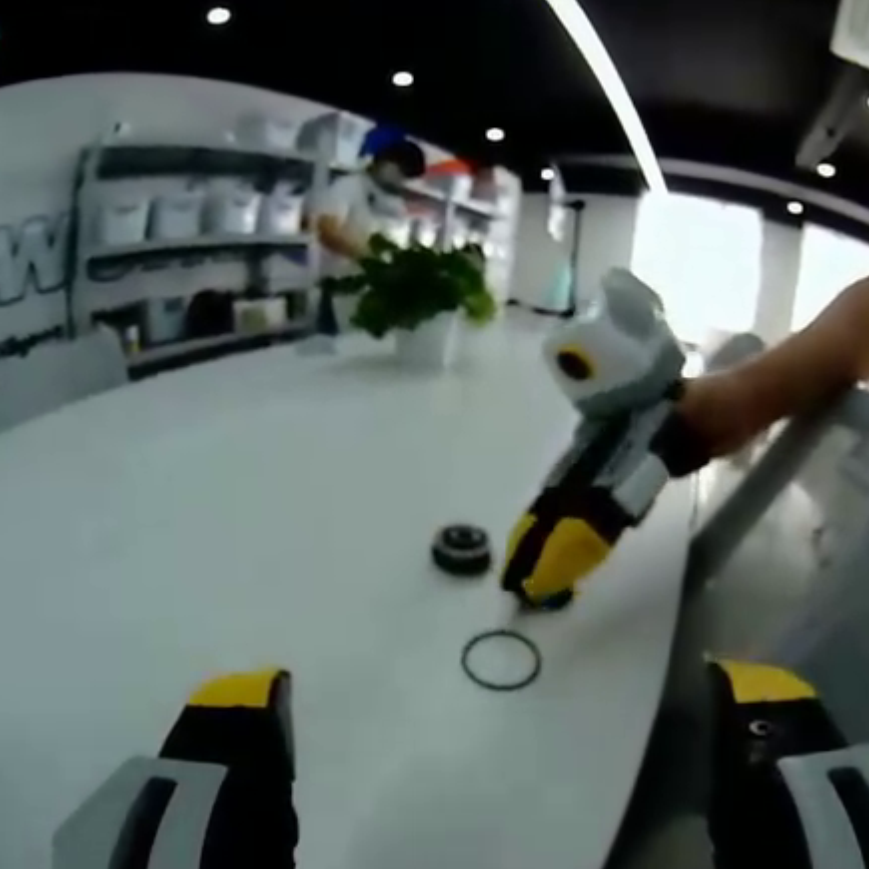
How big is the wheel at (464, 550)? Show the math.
Physical span ≈ 4.0 cm
Edge pixels: (432, 550), (490, 550)
Span in the image = 490 - 432 = 58 px
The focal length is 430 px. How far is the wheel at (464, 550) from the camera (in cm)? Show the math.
Distance from the camera = focal length * physical span / span in the image = 430 * 4.0 / 58 = 29.7 cm
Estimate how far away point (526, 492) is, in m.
0.413
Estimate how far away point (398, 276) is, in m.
0.800
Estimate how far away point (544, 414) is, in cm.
65.3
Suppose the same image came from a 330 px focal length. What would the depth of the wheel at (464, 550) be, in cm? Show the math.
Distance from the camera = focal length * physical span / span in the image = 330 * 4.0 / 58 = 22.8 cm
